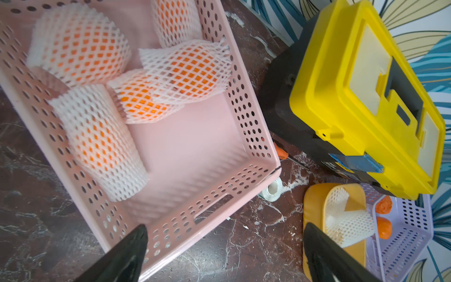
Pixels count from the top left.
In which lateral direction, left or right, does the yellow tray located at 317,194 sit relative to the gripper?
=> Right
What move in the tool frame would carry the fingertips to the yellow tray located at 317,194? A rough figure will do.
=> Right: 22 cm / down: 18 cm / forward: 21 cm
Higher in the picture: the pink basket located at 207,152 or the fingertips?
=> The pink basket located at 207,152
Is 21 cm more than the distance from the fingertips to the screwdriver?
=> No
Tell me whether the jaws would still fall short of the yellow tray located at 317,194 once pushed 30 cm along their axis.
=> No
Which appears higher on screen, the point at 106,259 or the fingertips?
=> The fingertips
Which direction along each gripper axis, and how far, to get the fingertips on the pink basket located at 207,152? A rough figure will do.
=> Left: 3 cm / down: 6 cm / forward: 20 cm
